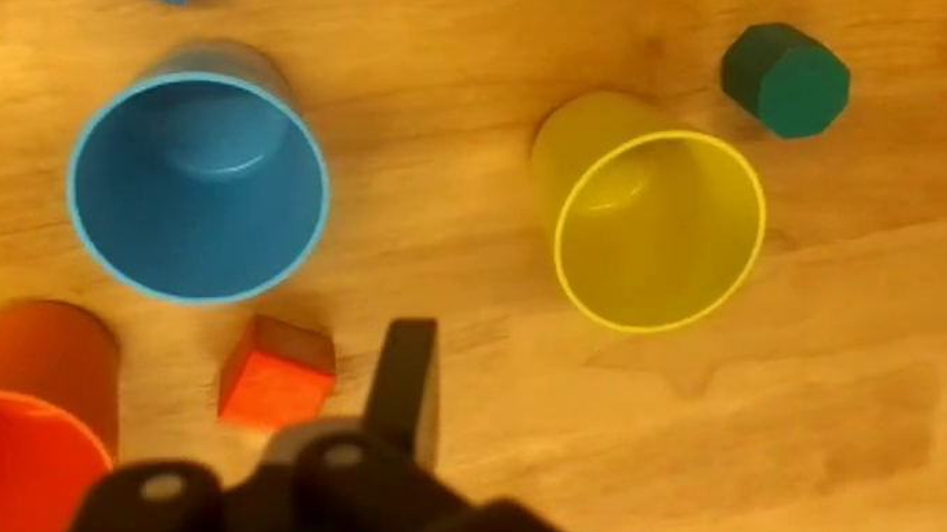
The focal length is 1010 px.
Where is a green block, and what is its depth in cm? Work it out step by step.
Position in the image: (784, 76)
Edges: (737, 39), (834, 119)
Size in the image = sqrt((834 - 737)**2 + (119 - 39)**2) = 126 px
Actual size ~ 5.1 cm
Depth = focal length * actual size / size in the image = 1010 * 5.1 / 126 = 40.9 cm
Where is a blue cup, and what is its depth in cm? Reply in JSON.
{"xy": [201, 191], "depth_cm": 38.8}
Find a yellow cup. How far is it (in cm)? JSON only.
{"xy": [650, 191], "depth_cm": 43.4}
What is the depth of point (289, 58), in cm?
38.9
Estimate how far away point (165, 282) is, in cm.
32.8
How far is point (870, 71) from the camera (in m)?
0.44
